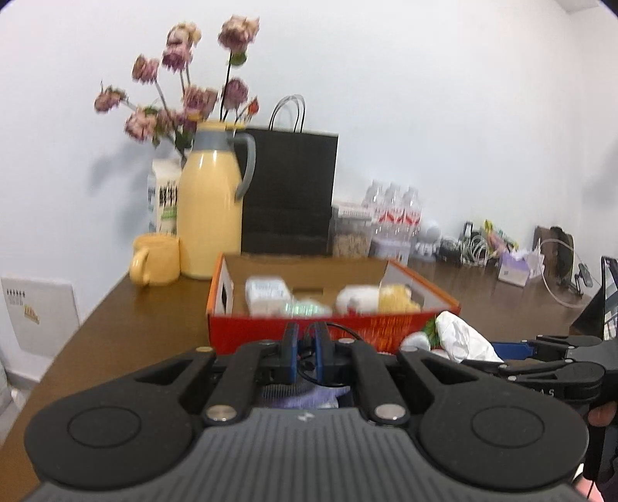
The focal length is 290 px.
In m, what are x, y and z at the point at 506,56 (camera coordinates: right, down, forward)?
(0.854, -0.859, 0.777)

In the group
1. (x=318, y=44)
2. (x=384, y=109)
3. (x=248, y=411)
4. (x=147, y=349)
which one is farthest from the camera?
(x=384, y=109)

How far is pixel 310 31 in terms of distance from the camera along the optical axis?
663 mm

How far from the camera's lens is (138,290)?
0.464 m

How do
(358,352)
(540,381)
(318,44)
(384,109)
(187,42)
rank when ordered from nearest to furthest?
(358,352), (540,381), (187,42), (318,44), (384,109)

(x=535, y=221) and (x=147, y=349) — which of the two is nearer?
(x=147, y=349)

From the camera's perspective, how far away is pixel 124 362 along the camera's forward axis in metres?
0.278

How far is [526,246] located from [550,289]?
454 millimetres

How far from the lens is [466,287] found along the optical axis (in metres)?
0.657

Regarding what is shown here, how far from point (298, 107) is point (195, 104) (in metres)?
0.331

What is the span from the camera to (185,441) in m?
0.046

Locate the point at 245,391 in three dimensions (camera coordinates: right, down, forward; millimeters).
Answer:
(-16, 34, 68)

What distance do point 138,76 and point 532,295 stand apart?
1.152 meters

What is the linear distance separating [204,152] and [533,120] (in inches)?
52.88

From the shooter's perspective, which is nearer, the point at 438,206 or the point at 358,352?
the point at 358,352

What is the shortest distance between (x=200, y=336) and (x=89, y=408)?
0.337 metres

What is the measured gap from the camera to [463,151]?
0.870 metres

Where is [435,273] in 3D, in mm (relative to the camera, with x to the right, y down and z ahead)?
(356, 45, 744)

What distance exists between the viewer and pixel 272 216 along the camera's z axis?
2.306 feet

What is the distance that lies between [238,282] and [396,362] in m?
0.450

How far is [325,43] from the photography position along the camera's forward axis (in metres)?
0.682

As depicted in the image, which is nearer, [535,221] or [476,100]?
[476,100]

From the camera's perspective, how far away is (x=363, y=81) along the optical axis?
741 millimetres
